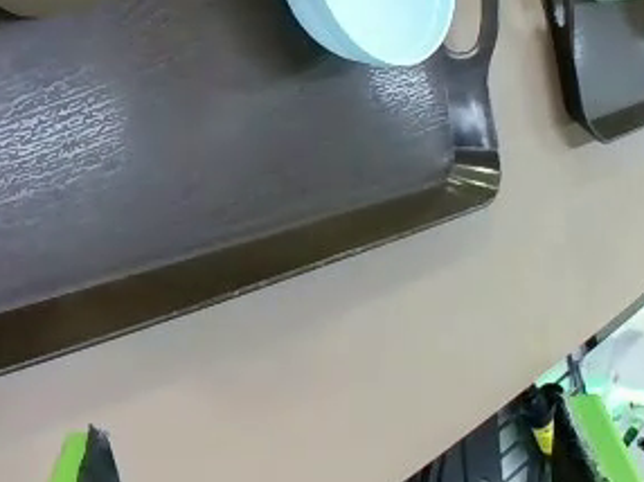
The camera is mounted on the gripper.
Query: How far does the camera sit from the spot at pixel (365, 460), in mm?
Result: 472 millimetres.
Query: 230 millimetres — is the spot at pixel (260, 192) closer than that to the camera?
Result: No.
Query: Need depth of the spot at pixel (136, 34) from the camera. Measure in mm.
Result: 363 millimetres.
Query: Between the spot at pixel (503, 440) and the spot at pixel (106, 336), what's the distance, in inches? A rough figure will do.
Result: 23 inches.
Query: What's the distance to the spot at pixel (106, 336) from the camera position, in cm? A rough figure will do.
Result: 33 centimetres.
